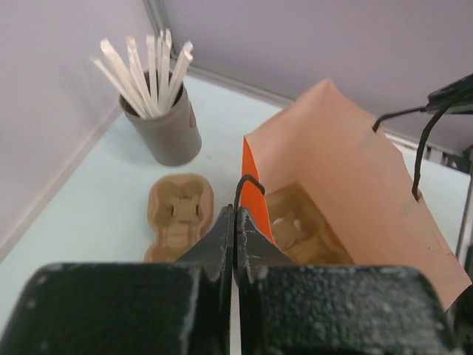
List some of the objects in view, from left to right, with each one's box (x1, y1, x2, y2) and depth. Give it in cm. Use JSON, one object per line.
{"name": "white paper stick", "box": [91, 57, 145, 118], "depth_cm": 48.1}
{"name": "white paper stick", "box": [101, 38, 138, 93], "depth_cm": 42.8}
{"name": "gray cup", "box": [119, 84, 202, 166], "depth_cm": 50.0}
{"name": "white paper stick", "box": [126, 36, 152, 118], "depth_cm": 45.0}
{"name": "white paper stick", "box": [146, 36, 160, 117], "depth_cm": 44.4}
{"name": "white paper stick", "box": [158, 30, 171, 114], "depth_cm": 48.4}
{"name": "white paper stick", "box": [166, 50, 193, 110], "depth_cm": 44.7}
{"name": "white paper stick", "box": [166, 41, 193, 109], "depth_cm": 42.3}

